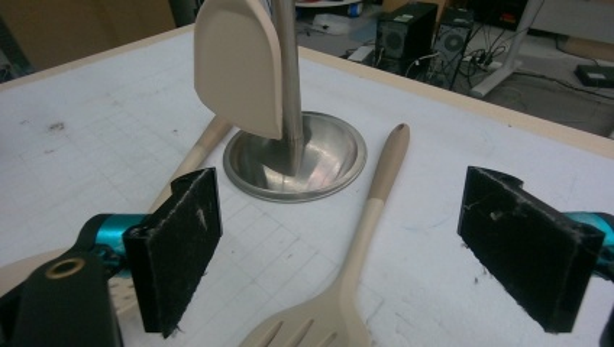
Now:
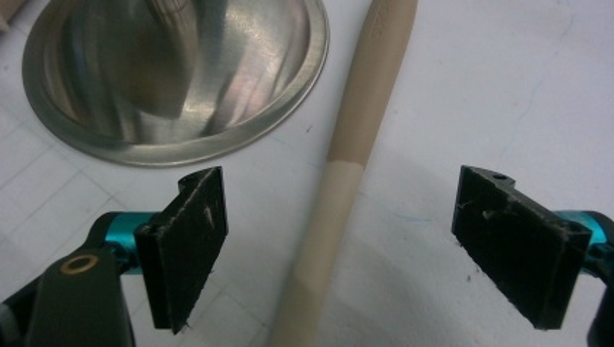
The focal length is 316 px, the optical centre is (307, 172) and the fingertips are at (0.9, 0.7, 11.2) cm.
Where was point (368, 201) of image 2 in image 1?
[387, 221]
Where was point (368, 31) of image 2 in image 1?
[386, 150]
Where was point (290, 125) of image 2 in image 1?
[348, 188]
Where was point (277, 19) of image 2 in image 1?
[340, 145]
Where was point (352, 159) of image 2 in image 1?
[378, 198]
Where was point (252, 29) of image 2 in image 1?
[327, 149]
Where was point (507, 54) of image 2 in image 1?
[458, 162]
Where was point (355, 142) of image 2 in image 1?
[379, 191]
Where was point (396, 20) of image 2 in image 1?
[398, 145]
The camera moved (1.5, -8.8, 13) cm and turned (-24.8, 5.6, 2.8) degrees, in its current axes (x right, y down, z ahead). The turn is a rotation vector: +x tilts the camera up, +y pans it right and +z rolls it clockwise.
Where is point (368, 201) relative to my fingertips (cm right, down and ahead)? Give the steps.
Match in image 1: (387, 221)
Lens distortion: small
With the camera's turn undone = (387, 221) rotated by (24.8, -5.6, -2.8) degrees = (355, 78)
Parallax in y = 78 - 201 = -123 px
Pixels from centre = 78 - 172 = -94 px
Depth = (focal length × move down - pixels from centre × move ahead) / parallax = (316 × (-8.8) - (-94) × 13) / (-123) = (-2780.8 - (-1222)) / (-123) = -1558.8 / (-123) = 12.7 cm
Right of the camera = (x - centre x) × depth / focal length = (368 - 307) × 12.7 / 316 = 2.5 cm
Down from the camera = (y - centre y) × depth / focal length = (201 - 172) × 12.7 / 316 = 1.2 cm
Offset = (right, down, depth) - fingertips = (2.5, 1.2, 12.7) - (0.9, 0.7, 11.2) = (1.6, 0.5, 1.5) cm
Between the fingers? maybe
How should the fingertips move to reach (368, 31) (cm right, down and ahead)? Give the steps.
Match in image 1: (386, 150)
Lens distortion: small
With the camera's turn undone = (386, 150) rotated by (24.8, -5.6, -2.8) degrees = (357, -3)
Parallax in y = -3 - 31 = -34 px
Pixels from centre = -3 - 172 = -175 px
Depth = (focal length × move down - pixels from centre × move ahead) / parallax = (316 × (-8.8) - (-175) × 13) / (-34) = (-2780.8 - (-2275)) / (-34) = -505.8 / (-34) = 14.9 cm
Right of the camera = (x - centre x) × depth / focal length = (368 - 307) × 14.9 / 316 = 2.9 cm
Down from the camera = (y - centre y) × depth / focal length = (31 - 172) × 14.9 / 316 = -6.6 cm
Offset = (right, down, depth) - fingertips = (2.9, -6.6, 14.9) - (0.9, 0.7, 11.2) = (2.0, -7.3, 3.7) cm
Between the fingers? no
